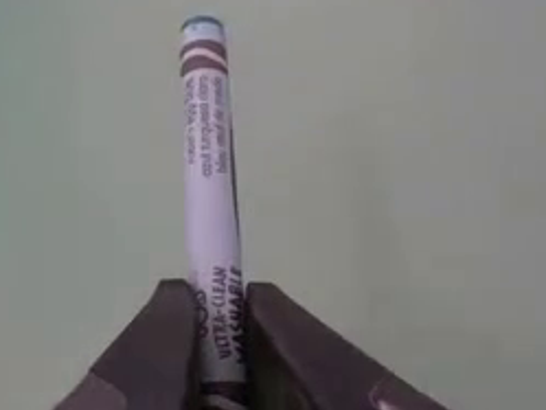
Relative to the camera, point x=501, y=299 sits at a depth of 18.6 centimetres.
In camera coordinates, point x=36, y=18 has a depth of 25.3 centimetres.
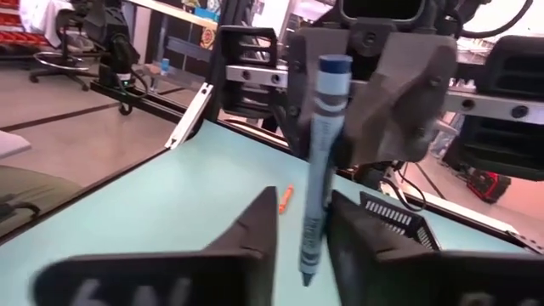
Relative to the camera, point x=444, y=174 sits at a depth of 394.5 centimetres.
In camera coordinates, point x=263, y=263 has a depth of 6.9 centimetres.
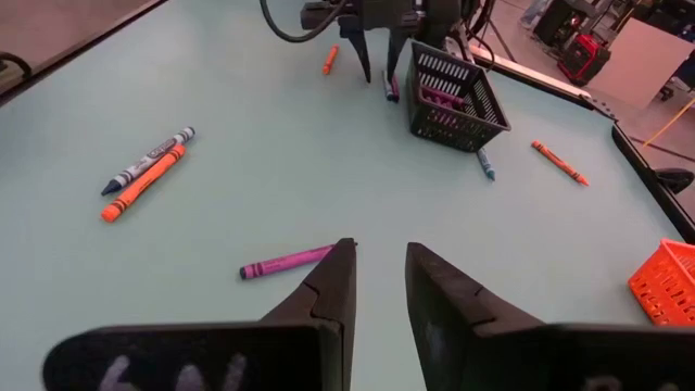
Relative to the camera, point x=314, y=84 sits at a depth of 41.7 centimetres.
In camera coordinates, point x=640, y=108 has a depth of 363.3 centimetres.
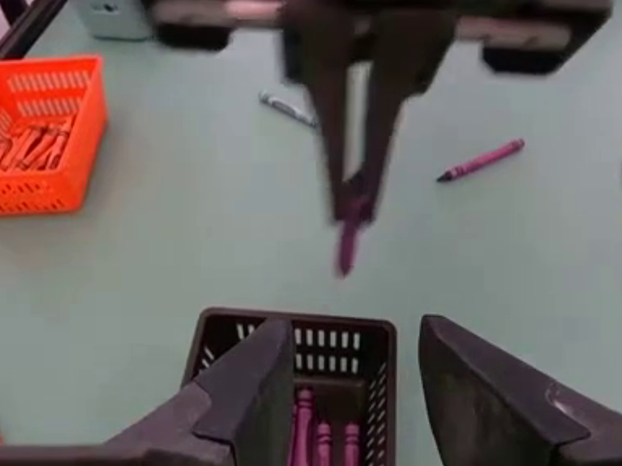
Relative to the camera, point x=178, y=345 sits at a depth of 36.5 centimetres.
In camera coordinates, point x=559, y=248 has a depth of 41.9 centimetres.
